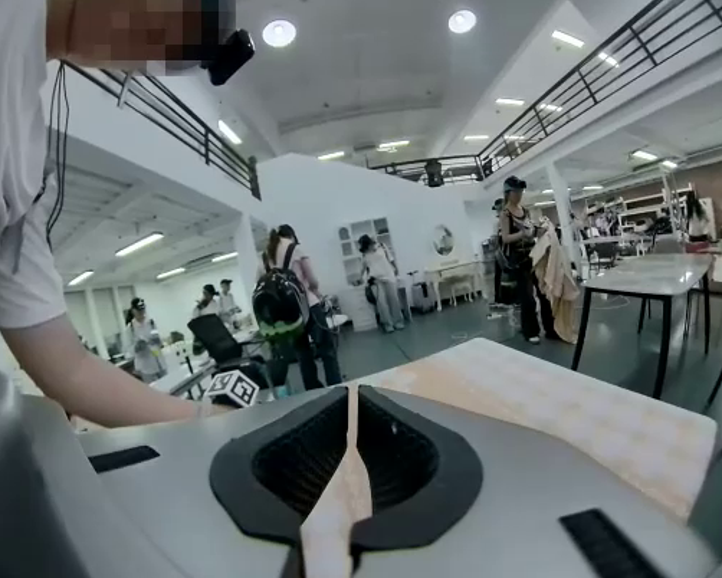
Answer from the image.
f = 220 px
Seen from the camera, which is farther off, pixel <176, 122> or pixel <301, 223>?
Probably pixel <301, 223>.
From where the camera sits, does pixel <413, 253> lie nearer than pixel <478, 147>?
yes
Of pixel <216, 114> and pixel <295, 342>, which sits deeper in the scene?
Pixel <216, 114> is deeper.
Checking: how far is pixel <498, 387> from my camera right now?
Roughly 0.45 m.
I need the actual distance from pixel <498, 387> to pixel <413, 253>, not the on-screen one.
I get 3.65 m.
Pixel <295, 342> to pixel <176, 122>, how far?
Approximately 3.03 m.
